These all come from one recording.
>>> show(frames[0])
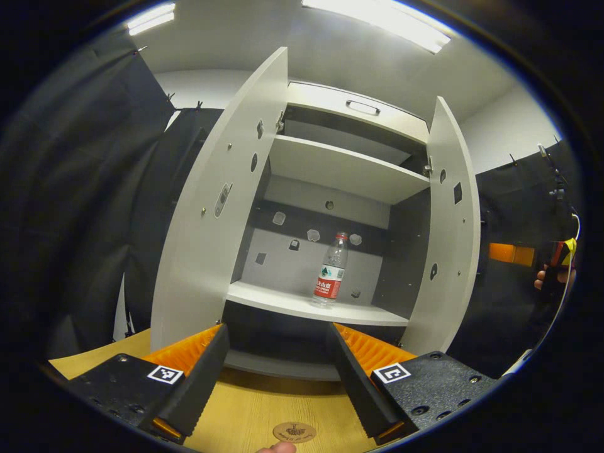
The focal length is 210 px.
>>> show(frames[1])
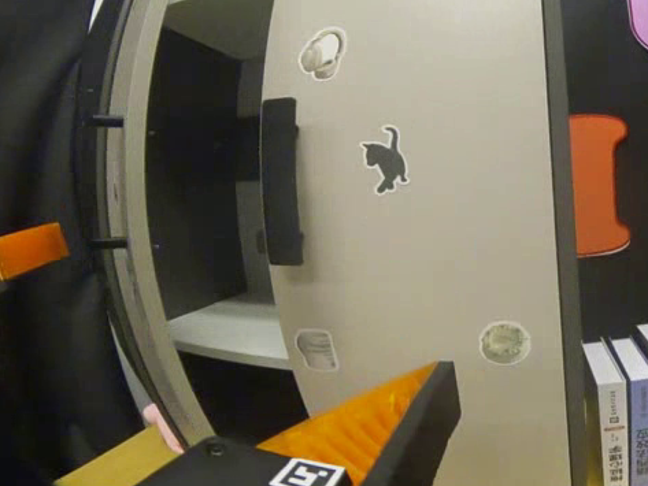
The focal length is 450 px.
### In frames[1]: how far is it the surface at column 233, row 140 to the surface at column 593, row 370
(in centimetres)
My estimate is 63.3 cm.

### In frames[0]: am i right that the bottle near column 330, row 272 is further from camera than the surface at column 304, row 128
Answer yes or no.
no

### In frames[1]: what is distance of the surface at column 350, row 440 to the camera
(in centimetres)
Roughly 11.1 cm from the viewpoint.

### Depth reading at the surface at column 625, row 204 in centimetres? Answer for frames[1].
That's 63.1 cm.

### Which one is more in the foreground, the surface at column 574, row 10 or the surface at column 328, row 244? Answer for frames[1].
Closer: the surface at column 328, row 244

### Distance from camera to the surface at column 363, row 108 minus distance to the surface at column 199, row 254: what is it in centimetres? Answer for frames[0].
Depth difference is 30.2 cm.

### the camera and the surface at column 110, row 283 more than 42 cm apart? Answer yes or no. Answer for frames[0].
yes

